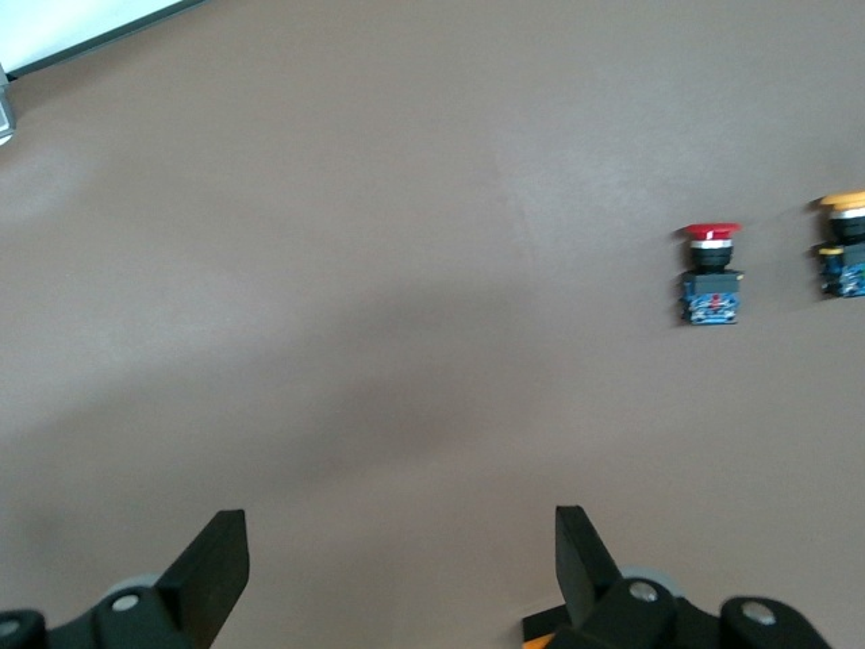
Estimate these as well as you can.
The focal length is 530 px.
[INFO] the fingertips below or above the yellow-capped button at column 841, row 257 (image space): Below.
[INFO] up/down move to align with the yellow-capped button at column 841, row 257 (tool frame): Up by 8.5 cm.
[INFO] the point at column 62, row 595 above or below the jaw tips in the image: Below.
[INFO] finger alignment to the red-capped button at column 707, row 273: Right by 22.2 cm; up by 7.2 cm.
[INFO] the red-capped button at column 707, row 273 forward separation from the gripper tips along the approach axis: 24.3 cm.
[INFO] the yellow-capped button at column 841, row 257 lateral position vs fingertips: Right by 31.5 cm.
